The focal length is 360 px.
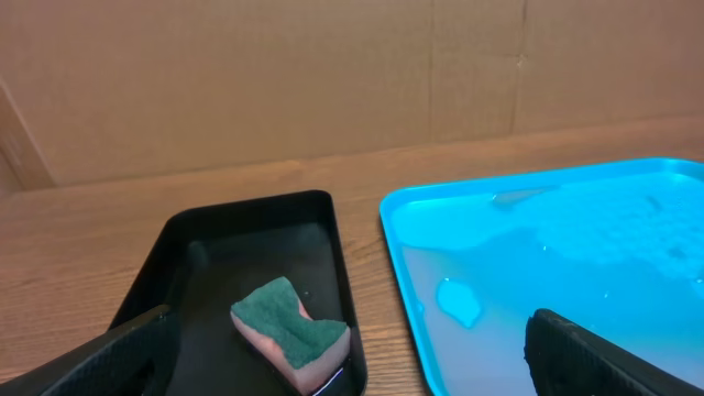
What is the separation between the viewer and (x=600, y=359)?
0.07 metres

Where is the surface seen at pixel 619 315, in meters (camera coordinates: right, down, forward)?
(0.212, 0.092, 0.281)

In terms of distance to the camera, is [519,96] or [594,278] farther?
[519,96]

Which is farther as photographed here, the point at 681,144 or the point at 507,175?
the point at 681,144

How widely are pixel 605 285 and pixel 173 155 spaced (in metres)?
0.62

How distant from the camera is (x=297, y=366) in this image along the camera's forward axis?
239mm

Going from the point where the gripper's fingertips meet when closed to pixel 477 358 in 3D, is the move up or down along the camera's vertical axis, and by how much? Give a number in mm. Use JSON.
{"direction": "down", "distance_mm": 84}

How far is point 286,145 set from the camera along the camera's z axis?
0.61 m

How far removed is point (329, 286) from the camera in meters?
0.34

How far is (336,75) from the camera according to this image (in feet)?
1.83

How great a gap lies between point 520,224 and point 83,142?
67.0 cm

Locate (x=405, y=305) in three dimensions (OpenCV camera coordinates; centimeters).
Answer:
(4.3, 8.7, 29.3)

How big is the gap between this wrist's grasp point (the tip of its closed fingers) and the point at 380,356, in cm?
20.0

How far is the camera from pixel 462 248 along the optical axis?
1.216 feet

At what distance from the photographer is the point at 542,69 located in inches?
22.66

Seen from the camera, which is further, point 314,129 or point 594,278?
point 314,129

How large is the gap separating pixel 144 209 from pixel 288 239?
25.0 centimetres

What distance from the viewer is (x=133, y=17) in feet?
1.64

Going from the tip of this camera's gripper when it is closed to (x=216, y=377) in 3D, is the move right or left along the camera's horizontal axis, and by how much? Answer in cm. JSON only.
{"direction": "left", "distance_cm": 10.3}

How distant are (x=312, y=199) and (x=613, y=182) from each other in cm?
37.9

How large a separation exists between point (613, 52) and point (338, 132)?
0.46 meters

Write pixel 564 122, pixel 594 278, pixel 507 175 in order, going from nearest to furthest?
1. pixel 594 278
2. pixel 507 175
3. pixel 564 122

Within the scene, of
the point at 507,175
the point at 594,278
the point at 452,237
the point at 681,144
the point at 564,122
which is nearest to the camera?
the point at 594,278

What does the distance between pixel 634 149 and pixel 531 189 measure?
0.21 m

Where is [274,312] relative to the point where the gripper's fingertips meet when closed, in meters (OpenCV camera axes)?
(-0.062, 0.057, 0.189)

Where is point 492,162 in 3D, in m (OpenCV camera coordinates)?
(0.209, -0.055, 0.535)

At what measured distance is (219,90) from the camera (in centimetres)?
55.8
